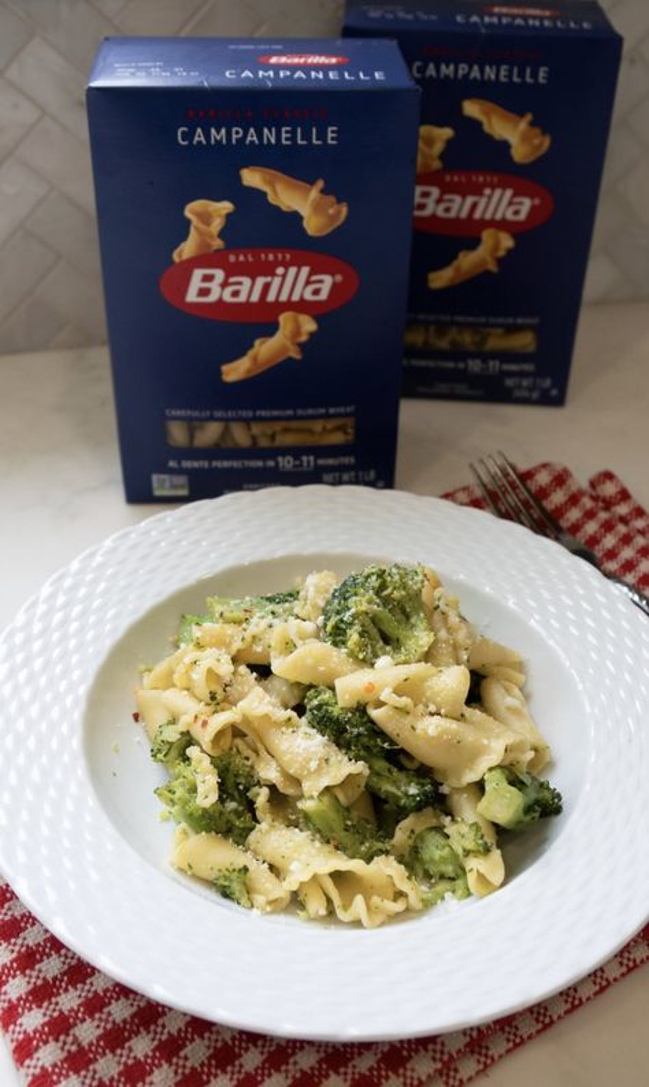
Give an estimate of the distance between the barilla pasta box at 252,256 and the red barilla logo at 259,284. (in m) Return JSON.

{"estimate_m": 0.014}

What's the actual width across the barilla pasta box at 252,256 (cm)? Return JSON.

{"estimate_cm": 13.3}

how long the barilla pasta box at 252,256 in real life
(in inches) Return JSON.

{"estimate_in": 7.6}

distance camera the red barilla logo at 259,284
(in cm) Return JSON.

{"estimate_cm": 80.6}

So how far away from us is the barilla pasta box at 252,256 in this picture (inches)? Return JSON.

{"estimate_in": 31.4}

